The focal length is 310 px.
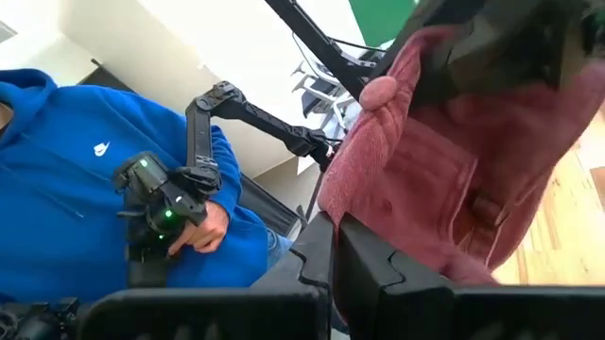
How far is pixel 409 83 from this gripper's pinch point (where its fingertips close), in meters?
0.07

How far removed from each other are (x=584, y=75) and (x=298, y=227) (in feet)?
8.27

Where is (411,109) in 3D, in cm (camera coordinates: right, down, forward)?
(5.4, -3.2, 15.6)

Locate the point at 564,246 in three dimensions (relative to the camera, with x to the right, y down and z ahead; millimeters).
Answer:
(323, 95, 379)

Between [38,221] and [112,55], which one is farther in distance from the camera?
[112,55]

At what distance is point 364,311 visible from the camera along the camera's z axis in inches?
2.76

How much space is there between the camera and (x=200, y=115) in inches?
26.28

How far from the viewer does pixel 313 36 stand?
63.4 cm

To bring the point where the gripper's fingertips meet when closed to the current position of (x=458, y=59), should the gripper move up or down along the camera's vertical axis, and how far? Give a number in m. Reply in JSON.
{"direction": "up", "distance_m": 0.069}

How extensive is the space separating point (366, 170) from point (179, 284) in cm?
60.3

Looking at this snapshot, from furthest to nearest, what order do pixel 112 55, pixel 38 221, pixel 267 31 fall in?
1. pixel 267 31
2. pixel 112 55
3. pixel 38 221

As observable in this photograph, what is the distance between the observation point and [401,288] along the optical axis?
0.06 metres

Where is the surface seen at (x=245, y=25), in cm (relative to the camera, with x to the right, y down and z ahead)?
(-63.1, -148.4, 310.3)

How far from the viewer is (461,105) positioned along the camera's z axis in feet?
0.51

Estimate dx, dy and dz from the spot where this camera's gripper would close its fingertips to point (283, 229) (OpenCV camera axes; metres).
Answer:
(-0.210, 0.462, 2.438)

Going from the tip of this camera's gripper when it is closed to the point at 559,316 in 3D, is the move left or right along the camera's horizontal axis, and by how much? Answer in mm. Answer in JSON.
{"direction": "right", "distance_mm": 18}

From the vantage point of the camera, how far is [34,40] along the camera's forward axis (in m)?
2.46

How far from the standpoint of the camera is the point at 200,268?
626 mm

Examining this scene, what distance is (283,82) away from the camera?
3354 mm

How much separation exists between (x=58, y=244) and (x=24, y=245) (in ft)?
0.14

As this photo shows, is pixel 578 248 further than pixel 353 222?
Yes

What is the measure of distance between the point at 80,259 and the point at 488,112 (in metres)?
0.65

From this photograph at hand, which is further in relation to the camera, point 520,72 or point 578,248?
point 578,248

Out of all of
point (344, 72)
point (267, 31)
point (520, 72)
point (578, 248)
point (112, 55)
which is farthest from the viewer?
point (267, 31)

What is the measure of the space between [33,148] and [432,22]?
682mm

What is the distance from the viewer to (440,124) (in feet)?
0.52

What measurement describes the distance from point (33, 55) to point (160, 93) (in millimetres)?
939
